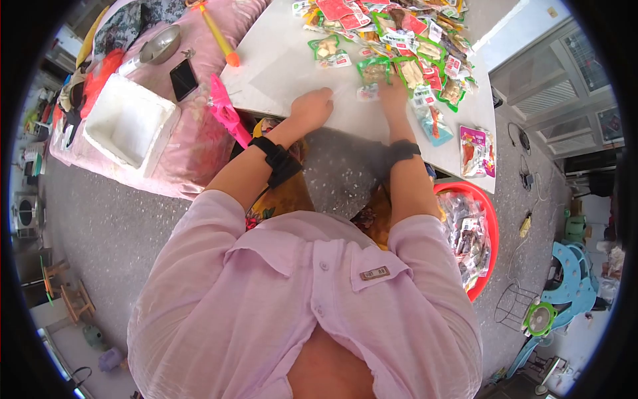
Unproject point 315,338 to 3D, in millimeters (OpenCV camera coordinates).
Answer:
(-4, 136, 165)

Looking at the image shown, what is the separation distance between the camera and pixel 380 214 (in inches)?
18.55

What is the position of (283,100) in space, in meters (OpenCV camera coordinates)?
(-0.079, -0.215, 0.400)

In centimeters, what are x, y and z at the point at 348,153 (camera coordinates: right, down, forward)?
(12.9, -20.5, 88.6)

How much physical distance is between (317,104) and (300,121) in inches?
1.89

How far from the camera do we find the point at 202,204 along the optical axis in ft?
0.80

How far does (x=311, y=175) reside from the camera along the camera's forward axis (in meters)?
0.88

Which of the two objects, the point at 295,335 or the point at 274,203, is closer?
the point at 295,335

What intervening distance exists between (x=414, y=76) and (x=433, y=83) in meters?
0.08

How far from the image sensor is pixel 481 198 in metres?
0.76

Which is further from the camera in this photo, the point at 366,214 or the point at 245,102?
the point at 366,214

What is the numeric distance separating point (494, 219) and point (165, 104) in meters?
1.37

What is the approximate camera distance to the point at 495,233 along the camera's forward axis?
0.73 meters

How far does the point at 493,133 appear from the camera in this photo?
43.4 centimetres

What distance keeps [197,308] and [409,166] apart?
36.0 centimetres

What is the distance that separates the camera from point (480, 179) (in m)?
0.42

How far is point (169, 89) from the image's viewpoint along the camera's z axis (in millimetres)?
413

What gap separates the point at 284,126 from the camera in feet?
1.09

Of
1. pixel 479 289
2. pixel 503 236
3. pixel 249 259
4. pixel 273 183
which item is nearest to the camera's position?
pixel 249 259

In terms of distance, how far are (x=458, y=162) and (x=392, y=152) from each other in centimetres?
23.0

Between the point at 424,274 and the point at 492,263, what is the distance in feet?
3.22

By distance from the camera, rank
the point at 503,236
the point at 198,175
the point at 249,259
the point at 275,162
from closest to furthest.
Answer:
the point at 249,259
the point at 275,162
the point at 198,175
the point at 503,236

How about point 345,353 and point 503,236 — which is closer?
point 345,353
